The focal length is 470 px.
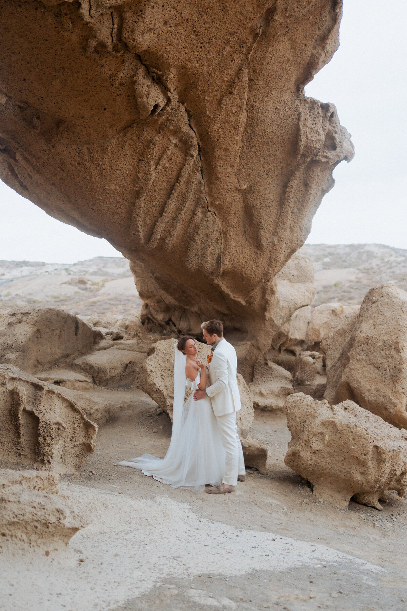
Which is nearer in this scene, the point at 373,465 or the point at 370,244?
the point at 373,465

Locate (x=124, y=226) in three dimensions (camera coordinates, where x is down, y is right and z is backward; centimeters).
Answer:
(-92, -92, -543)

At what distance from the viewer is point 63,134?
15.1ft

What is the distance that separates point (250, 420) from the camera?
5418 millimetres

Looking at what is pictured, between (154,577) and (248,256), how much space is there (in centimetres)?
457

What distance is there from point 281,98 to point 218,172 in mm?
1065

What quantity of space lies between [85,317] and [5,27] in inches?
311

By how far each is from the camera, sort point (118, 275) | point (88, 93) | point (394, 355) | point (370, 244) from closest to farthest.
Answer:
point (88, 93), point (394, 355), point (118, 275), point (370, 244)

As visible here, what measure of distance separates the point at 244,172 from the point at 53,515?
443 cm

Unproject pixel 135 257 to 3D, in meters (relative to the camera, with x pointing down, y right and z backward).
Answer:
(-0.67, -0.95, -6.47)

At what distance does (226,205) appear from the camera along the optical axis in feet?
18.7

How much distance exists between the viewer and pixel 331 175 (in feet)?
21.5

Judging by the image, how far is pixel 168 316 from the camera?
900 cm

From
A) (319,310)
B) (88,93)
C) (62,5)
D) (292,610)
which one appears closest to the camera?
(292,610)

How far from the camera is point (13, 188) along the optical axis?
5.80m

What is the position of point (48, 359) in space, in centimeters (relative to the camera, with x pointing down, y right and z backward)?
(80, -229, -689)

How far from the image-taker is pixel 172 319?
29.0ft

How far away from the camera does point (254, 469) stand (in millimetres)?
4539

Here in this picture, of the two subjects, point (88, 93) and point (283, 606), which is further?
point (88, 93)

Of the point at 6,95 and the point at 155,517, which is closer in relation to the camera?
the point at 155,517

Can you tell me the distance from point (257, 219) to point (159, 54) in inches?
96.1

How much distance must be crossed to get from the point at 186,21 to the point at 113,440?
4.14 m

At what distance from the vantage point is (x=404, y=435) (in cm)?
433
